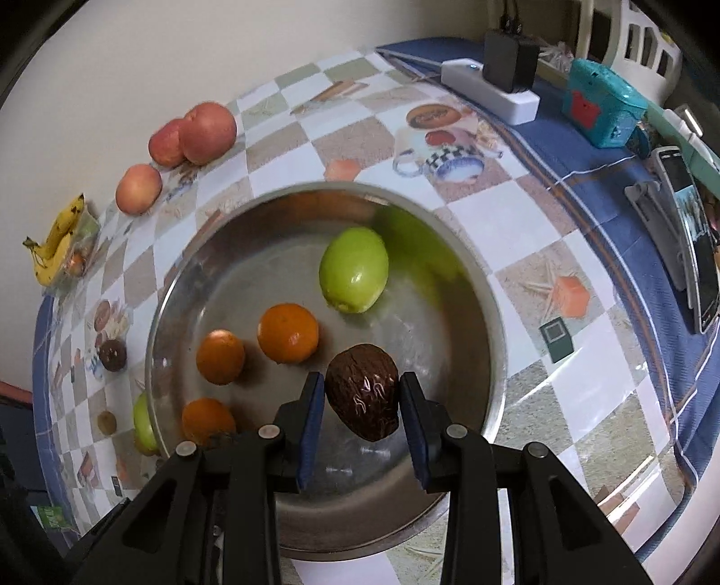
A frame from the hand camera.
**Camera-to-pixel [167, 136] range in m?**
Looking through the camera, pixel [167, 136] is about 0.242m away.

**Checking: how far is pixel [528, 230] from my camera right now in m?**
The range from the camera to pixel [528, 230] is 0.158m.

**Pixel [525, 290] vs pixel [241, 340]: is the first one farther from the camera?**
Nope

**how far is it pixel [555, 260] to pixel [528, 230]
In m, please.**
Measured point to point, pixel [555, 260] and pixel [528, 230] are 0.028m apart.

**I'd like the distance from the camera to pixel [555, 260]. In m, please.**
Seen from the camera, pixel [555, 260] lies at a depth of 0.147m.

**distance camera pixel [278, 280]
In m, please.**
The z-distance from the camera to pixel [278, 280] is 0.186m.

**How far away from the viewer does pixel [257, 383] sit in m?**
The estimated depth of pixel [257, 383] from the camera is 0.168m.

**Say how far pixel [257, 383] is from pixel [241, 340]. In m, please.**
In the real scene, pixel [257, 383] and pixel [241, 340] are separated by 0.033m, point to point.

